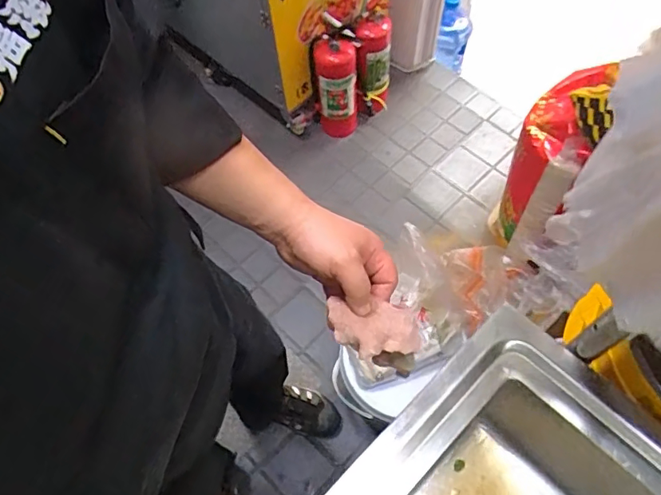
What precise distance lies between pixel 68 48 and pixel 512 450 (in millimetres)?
859

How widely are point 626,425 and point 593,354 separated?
0.297ft

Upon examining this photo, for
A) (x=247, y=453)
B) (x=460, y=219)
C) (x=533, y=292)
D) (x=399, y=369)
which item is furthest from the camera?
(x=460, y=219)

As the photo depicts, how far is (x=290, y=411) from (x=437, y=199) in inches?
34.30

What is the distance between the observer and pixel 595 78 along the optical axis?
3.765 ft

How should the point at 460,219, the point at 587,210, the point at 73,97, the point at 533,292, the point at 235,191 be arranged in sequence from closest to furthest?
the point at 73,97, the point at 587,210, the point at 235,191, the point at 533,292, the point at 460,219

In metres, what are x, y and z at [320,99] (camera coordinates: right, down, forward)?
(-0.035, -0.519, 1.817)

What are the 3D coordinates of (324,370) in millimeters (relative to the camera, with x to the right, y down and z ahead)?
(-18, 367, 1542)

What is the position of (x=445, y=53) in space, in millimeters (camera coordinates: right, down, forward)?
(487, -827, 2206)

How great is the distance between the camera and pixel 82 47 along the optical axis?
0.248 metres

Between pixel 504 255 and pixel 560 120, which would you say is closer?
pixel 560 120

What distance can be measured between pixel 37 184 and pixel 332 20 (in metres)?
1.547

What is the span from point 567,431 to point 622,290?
295 millimetres

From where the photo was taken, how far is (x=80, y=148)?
25.6 cm

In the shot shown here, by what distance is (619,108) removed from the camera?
1.174 feet

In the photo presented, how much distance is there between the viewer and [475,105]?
6.402ft

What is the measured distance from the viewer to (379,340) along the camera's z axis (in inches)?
19.53

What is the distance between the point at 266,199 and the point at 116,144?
220 millimetres

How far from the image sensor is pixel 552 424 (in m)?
0.695

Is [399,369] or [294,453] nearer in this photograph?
[399,369]

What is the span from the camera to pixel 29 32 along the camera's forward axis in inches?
8.84

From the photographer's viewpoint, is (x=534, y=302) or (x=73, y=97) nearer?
(x=73, y=97)

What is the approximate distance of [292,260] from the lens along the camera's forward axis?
0.525 m
